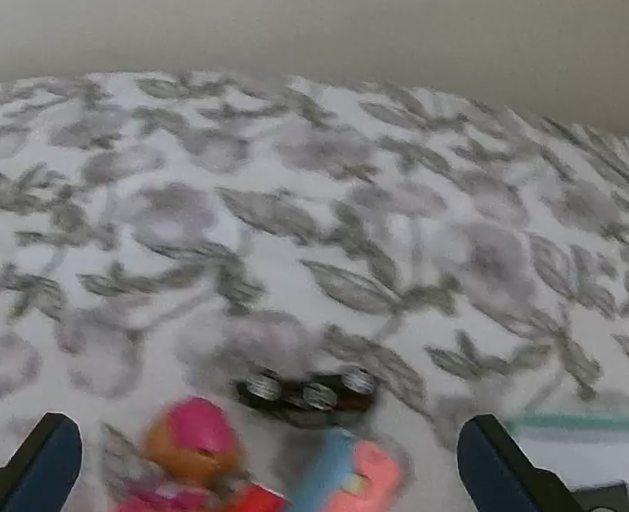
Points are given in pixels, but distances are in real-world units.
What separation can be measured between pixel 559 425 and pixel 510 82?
36.1 centimetres

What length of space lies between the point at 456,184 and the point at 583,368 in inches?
6.45

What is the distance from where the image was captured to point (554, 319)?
28.4cm

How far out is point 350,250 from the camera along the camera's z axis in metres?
0.31

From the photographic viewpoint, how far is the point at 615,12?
37.5 cm

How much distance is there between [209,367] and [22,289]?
0.14m

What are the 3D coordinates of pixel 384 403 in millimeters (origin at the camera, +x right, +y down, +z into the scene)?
(38, 77, 245)

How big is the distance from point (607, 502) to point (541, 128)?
1.117ft

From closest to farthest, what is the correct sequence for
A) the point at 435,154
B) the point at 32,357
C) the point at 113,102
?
the point at 32,357 → the point at 435,154 → the point at 113,102

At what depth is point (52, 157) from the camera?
1.180 feet

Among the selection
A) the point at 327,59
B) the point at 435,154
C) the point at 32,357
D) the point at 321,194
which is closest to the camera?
the point at 32,357

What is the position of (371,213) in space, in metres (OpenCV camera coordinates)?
(0.037, -0.028, 0.310)

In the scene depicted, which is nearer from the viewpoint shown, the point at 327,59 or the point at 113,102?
the point at 113,102

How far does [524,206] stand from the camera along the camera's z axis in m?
0.34

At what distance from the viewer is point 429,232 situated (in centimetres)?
30.7

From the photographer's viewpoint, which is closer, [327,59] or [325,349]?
[325,349]

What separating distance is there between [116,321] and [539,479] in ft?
0.81

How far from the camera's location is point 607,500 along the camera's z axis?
183 mm

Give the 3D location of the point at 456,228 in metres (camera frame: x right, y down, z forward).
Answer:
(0.093, -0.019, 0.308)

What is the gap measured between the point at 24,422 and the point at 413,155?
1.084ft

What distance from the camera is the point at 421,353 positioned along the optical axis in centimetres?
26.5

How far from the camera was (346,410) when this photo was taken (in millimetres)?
217
